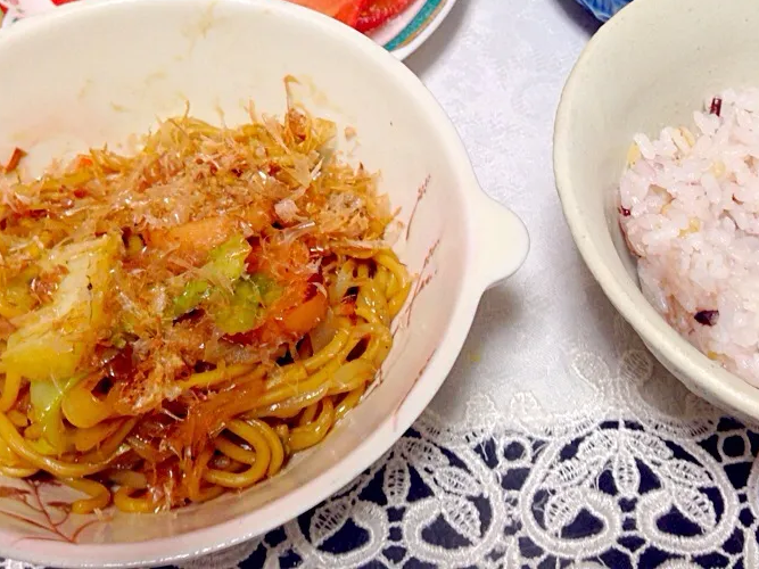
| camera range to the fried noodle located at (165, 310) | 27.4 cm |
| the cabbage piece located at (65, 314) to the fried noodle located at (165, 310) dist | 2.3 cm |
